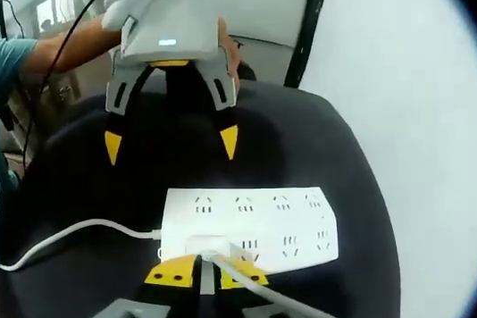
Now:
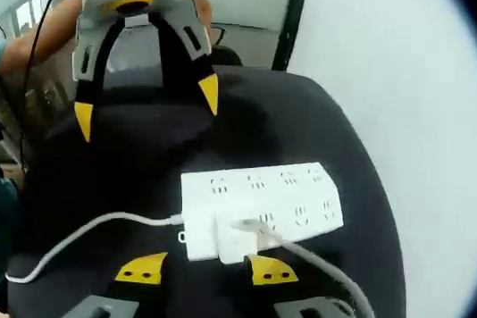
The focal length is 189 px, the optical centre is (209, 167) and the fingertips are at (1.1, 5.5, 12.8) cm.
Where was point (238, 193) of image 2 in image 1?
[223, 215]
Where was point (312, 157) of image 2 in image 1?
[313, 181]
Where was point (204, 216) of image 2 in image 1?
[182, 236]
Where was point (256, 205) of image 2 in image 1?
[241, 229]
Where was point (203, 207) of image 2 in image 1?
[182, 226]
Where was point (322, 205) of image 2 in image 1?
[316, 234]
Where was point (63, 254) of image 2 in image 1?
[47, 249]
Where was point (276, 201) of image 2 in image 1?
[264, 227]
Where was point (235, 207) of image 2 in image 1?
[216, 230]
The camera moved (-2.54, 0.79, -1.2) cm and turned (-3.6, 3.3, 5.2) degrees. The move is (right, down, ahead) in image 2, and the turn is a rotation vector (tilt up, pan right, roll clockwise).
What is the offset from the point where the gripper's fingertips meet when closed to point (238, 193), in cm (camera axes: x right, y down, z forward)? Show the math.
Same point in image 1: (223, 215)
Lens distortion: small
With the camera's turn undone = (223, 215) rotated by (3.6, -3.3, -5.2) degrees = (216, 201)
Disparity in x = 216 - 238 = -22 px
Pixels from centre = 216 - 209 = 7 px
Depth = (focal length × move right - pixels from centre × move ahead) / disparity = (189 × (-2.54) - 7 × (-1.2)) / (-22) = (-480.06 - (-8.4)) / (-22) = -471.66 / (-22) = 21.4 cm
Right of the camera = (x - centre x) × depth / focal length = (238 - 209) × 21.4 / 189 = 3.3 cm
Down from the camera = (y - centre y) × depth / focal length = (193 - 167) × 21.4 / 189 = 2.9 cm
From the fingertips = (right, down, depth) - fingertips = (3.3, 2.9, 21.4) - (1.1, 5.5, 12.8) = (2.2, -2.6, 8.6) cm
Between the fingers? no
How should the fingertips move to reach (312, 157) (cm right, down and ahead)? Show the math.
Same point in image 1: (313, 181)
Lens distortion: large, but it mostly cancels out here
With the camera's turn undone = (313, 181) rotated by (3.6, -3.3, -5.2) degrees = (299, 160)
Disparity in x = 299 - 312 = -13 px
Pixels from centre = 299 - 209 = 90 px
Depth = (focal length × move right - pixels from centre × move ahead) / disparity = (189 × (-2.54) - 90 × (-1.2)) / (-13) = (-480.06 - (-108)) / (-13) = -372.06 / (-13) = 28.6 cm
Right of the camera ≈ 17.3 cm
Down from the camera ≈ -1.7 cm
From the fingertips = (right, down, depth) - fingertips = (17.3, -1.7, 28.6) - (1.1, 5.5, 12.8) = (16.2, -7.2, 15.8) cm
Between the fingers? no
